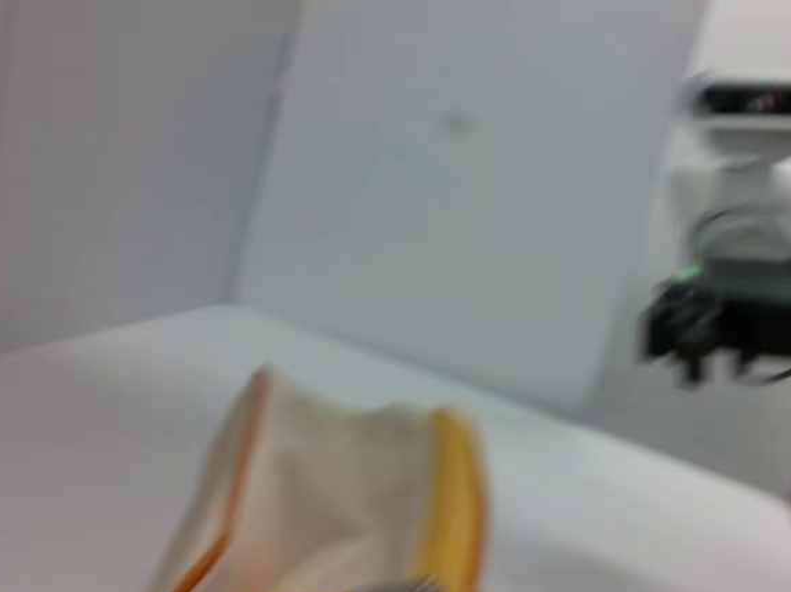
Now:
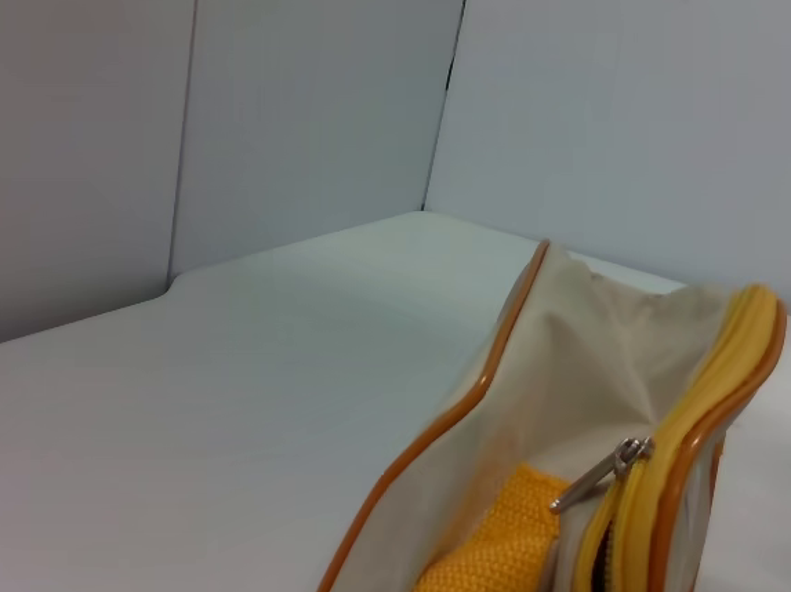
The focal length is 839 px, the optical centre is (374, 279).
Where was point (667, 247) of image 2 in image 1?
[470, 342]
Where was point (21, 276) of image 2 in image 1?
out of view
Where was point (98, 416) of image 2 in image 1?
out of view
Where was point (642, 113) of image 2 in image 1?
[452, 220]
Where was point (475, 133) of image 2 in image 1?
[303, 224]
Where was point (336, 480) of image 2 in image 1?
[118, 566]
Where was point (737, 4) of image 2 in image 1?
[533, 133]
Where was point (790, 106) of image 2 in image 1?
[574, 225]
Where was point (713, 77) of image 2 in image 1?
[511, 194]
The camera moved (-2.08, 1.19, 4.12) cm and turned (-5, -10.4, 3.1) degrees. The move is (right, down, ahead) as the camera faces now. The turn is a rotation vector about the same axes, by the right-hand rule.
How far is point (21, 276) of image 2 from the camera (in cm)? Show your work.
In image 1: out of view, so can't triangulate
Estimated depth ≈ 46.6 cm
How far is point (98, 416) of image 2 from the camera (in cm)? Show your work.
In image 1: out of view, so can't triangulate
Estimated depth ≈ 38.6 cm
